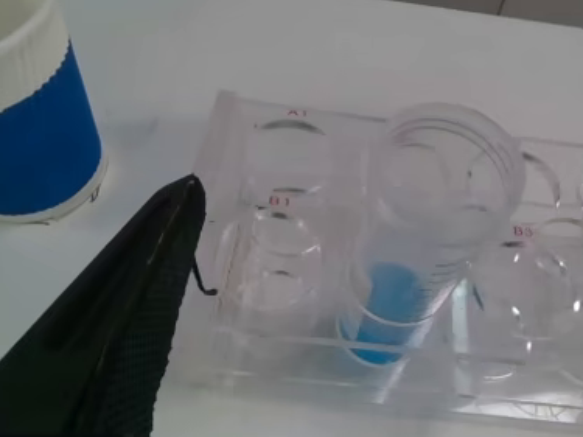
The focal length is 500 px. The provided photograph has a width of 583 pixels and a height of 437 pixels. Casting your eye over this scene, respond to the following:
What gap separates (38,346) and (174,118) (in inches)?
7.78

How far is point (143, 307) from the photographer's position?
0.087 metres

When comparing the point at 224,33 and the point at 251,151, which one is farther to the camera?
the point at 224,33

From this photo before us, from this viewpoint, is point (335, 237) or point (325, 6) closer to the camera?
point (335, 237)

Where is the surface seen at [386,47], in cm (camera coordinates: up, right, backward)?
(10.1, 5.6, -29.0)

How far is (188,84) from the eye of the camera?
0.274 m

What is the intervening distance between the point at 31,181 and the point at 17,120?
0.108 feet

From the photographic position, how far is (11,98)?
6.70 inches

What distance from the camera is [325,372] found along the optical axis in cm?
19.2

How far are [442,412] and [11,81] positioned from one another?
0.604 feet

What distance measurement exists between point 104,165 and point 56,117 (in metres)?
0.053

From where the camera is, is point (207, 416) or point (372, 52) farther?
point (372, 52)

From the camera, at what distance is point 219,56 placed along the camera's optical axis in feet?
0.936

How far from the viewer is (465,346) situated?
164 millimetres

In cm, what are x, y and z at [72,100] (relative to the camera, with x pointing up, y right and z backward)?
(4.5, -8.2, -19.9)

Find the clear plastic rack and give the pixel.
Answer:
(543, 386)

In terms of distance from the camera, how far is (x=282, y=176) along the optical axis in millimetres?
162

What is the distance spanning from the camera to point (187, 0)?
31.1cm
